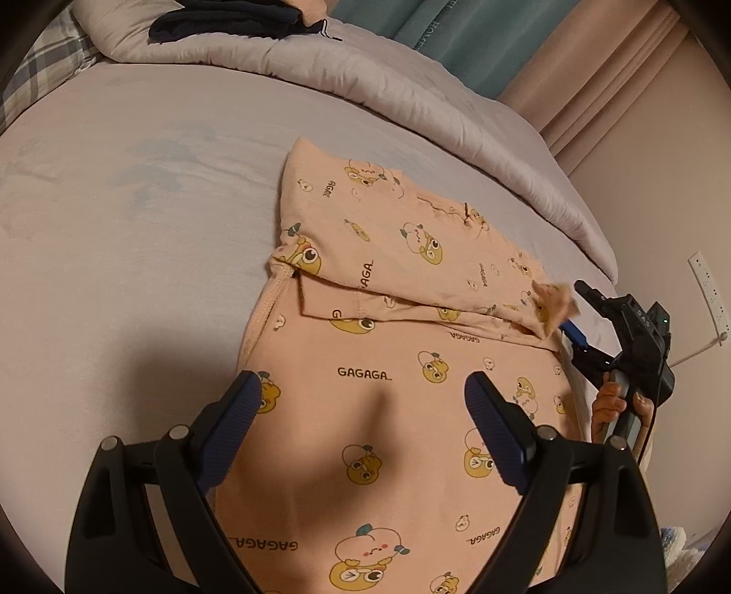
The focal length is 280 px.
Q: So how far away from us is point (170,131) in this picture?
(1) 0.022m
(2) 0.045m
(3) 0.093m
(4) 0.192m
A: 4
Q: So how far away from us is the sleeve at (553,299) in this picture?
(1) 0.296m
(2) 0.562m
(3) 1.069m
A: 1
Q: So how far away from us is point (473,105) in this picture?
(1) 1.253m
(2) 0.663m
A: 2
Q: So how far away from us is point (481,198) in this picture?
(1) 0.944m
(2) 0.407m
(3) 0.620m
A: 2
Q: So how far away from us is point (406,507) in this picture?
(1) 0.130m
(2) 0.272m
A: 1
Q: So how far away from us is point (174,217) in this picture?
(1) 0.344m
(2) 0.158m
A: 2
